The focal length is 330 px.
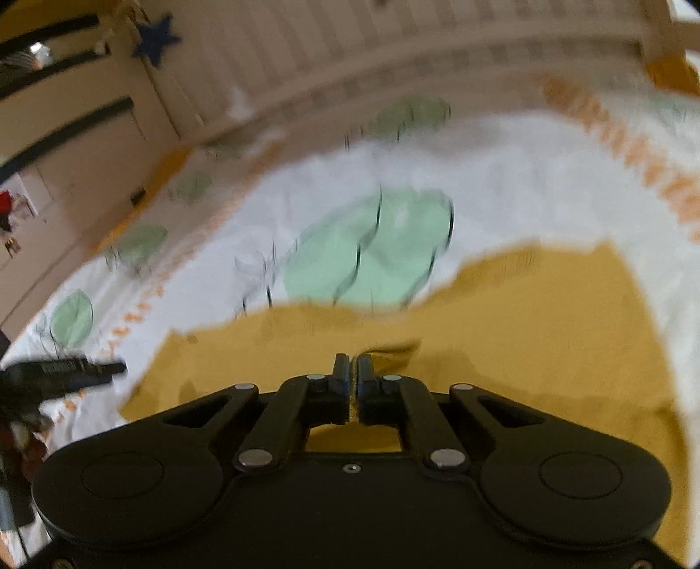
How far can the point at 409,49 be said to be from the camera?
748mm

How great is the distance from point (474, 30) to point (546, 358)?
92.8 centimetres

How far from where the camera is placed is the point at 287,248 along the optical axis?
0.45 meters

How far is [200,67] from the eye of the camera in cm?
91.0

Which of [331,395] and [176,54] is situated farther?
[176,54]

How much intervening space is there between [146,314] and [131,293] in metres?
0.17

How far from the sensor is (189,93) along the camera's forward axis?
3.236 feet

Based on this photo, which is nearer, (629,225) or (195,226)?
(629,225)

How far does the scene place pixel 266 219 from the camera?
0.57 m

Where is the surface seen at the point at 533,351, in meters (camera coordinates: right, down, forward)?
(0.110, 0.040, 0.176)

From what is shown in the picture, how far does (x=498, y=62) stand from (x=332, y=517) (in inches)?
41.60

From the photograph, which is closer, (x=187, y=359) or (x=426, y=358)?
(x=426, y=358)

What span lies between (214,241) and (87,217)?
2.044ft

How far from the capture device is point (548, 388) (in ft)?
0.51

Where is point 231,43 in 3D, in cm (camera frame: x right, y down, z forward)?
(-42.4, -84.1, 84.3)

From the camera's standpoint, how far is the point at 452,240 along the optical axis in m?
0.30

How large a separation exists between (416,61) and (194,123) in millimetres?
862

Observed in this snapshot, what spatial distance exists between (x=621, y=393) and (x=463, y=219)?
0.775 feet

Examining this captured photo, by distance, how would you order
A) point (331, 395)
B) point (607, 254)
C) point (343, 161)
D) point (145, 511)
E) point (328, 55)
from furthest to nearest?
point (328, 55)
point (343, 161)
point (607, 254)
point (331, 395)
point (145, 511)

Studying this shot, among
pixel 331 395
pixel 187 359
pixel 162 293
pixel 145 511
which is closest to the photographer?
pixel 145 511

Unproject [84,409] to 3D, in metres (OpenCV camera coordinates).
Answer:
(-0.381, 0.173, 0.320)

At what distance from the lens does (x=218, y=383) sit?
26.6cm

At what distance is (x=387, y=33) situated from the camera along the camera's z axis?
0.75m
